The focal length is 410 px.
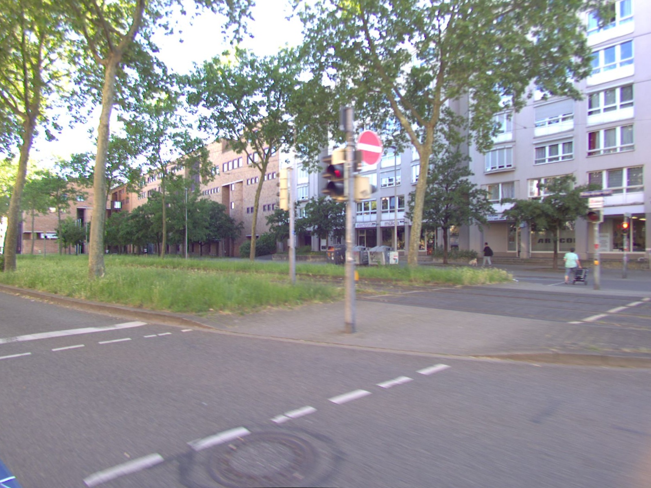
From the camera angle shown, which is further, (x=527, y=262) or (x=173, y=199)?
(x=173, y=199)

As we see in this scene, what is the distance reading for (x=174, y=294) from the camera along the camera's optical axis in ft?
29.7

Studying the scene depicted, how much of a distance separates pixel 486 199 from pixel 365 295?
22.8m

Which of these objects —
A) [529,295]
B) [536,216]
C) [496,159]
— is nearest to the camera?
[529,295]

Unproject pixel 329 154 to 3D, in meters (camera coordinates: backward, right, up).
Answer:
(-6.94, 0.06, 1.49)

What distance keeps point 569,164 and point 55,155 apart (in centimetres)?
5253

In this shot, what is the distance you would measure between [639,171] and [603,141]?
2875 mm

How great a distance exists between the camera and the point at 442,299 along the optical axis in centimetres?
1086

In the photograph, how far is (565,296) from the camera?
12115 millimetres

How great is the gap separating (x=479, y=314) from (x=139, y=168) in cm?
3414

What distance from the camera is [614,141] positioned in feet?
92.7

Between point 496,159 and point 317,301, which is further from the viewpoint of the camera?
point 496,159

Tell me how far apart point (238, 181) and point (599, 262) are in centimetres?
5060

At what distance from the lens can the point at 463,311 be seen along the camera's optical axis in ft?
28.3

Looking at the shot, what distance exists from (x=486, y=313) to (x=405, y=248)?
1274 inches

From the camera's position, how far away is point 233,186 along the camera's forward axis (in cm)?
6687

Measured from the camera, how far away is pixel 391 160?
42.0m

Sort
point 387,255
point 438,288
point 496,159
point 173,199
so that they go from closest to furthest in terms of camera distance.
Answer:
point 438,288 < point 387,255 < point 496,159 < point 173,199

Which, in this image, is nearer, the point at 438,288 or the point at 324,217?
the point at 438,288

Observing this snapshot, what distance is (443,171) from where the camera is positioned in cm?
3069

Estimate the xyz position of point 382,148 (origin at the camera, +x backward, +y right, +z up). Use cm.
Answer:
(-720, 98, 163)

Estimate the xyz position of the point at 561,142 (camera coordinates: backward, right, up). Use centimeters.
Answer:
(-3046, 1686, 711)

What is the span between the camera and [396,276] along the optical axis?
55.4ft
